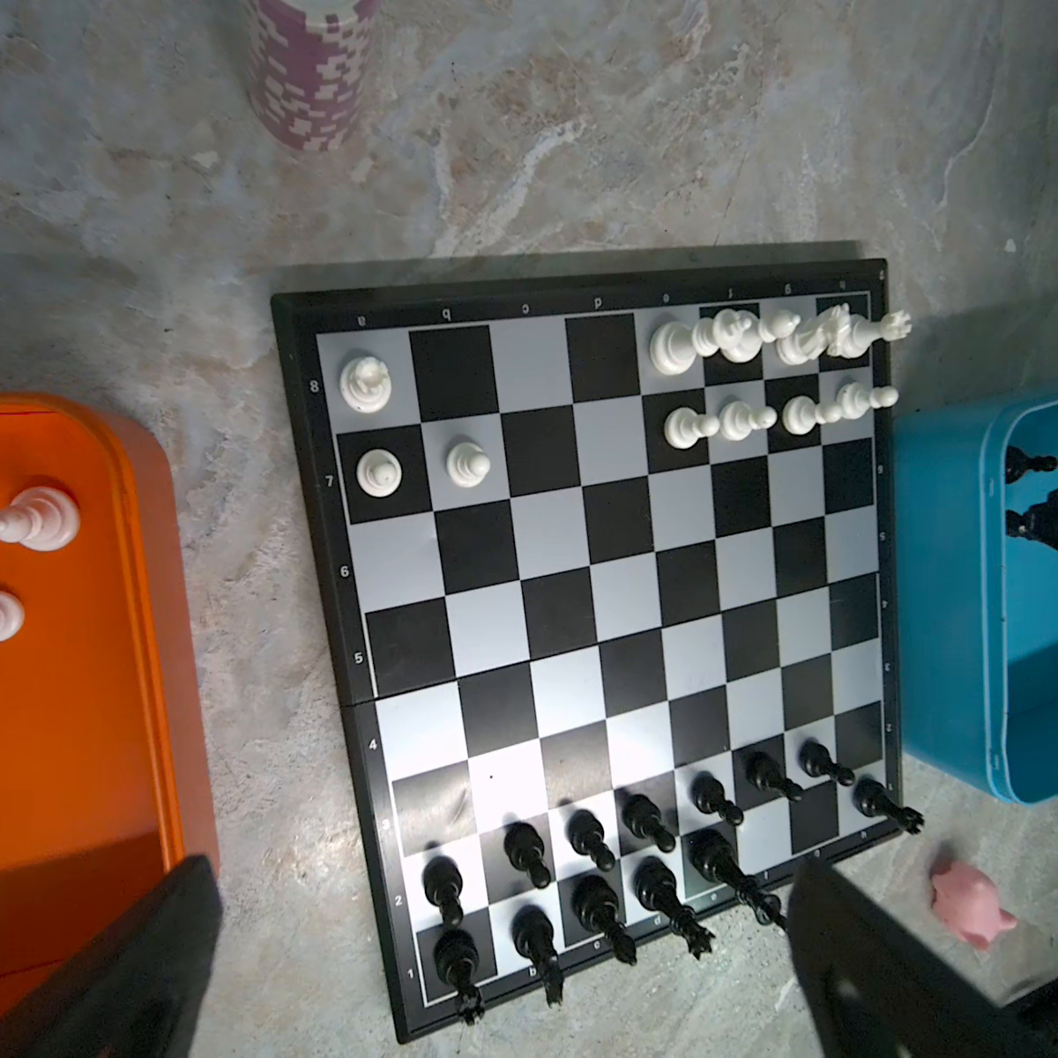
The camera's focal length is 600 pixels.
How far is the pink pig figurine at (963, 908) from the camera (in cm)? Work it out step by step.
Physical size ≈ 3.6 cm
Edge pixels: (944, 925), (993, 883)
Size in pixels = √((993 − 944)² + (925 − 883)²) = 65 px
Distance = focal length × physical size / size in pixels = 600 × 3.6 / 65 = 33.2 cm
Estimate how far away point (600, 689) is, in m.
0.259
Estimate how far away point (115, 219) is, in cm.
20.3
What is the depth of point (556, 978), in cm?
23.5
